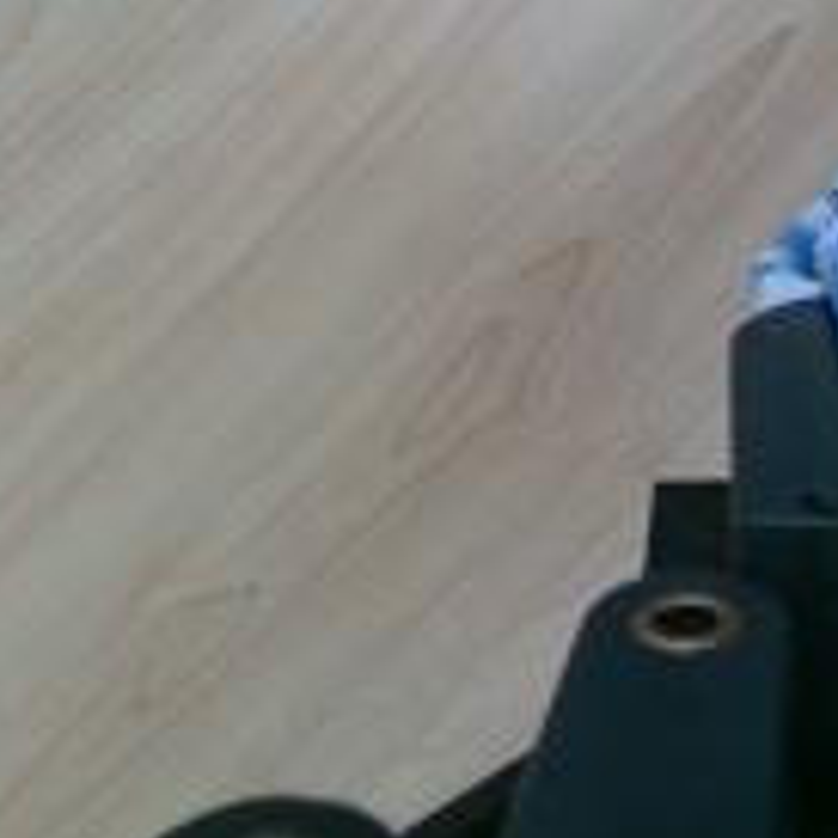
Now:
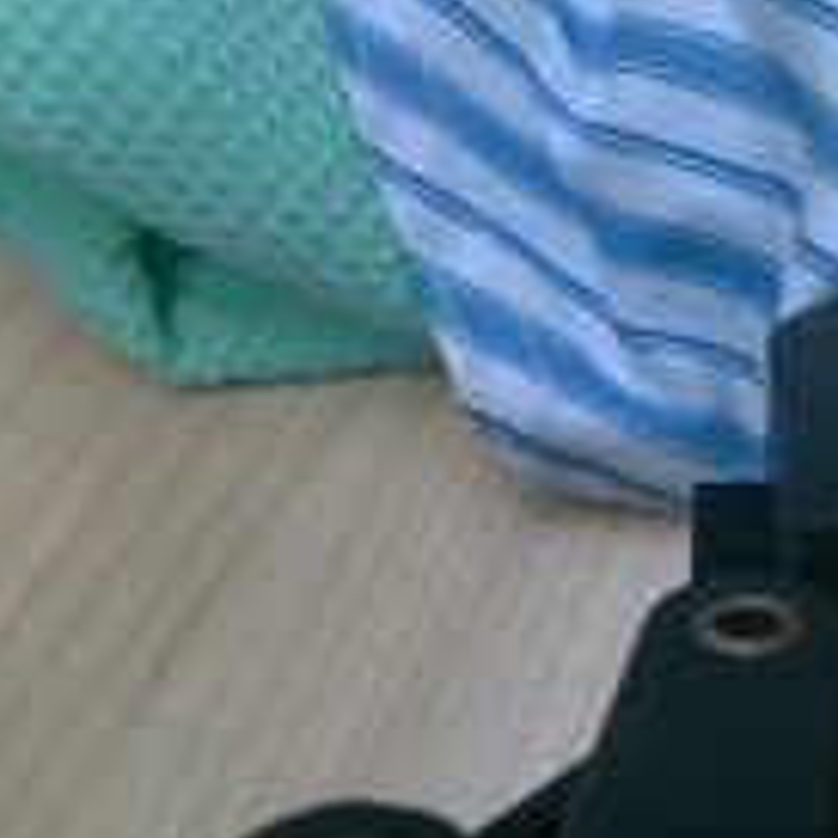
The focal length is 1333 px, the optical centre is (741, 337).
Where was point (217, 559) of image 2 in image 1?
out of view
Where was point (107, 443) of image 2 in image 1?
out of view
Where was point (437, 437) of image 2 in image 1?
out of view
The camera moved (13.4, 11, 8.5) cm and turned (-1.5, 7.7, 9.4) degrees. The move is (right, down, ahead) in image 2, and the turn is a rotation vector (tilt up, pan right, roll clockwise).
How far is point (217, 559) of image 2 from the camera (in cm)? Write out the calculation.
Same point in image 1: out of view, so can't triangulate
Depth ≈ 12.1 cm
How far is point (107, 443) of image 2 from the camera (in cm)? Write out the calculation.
Same point in image 1: out of view, so can't triangulate
Depth ≈ 12.6 cm
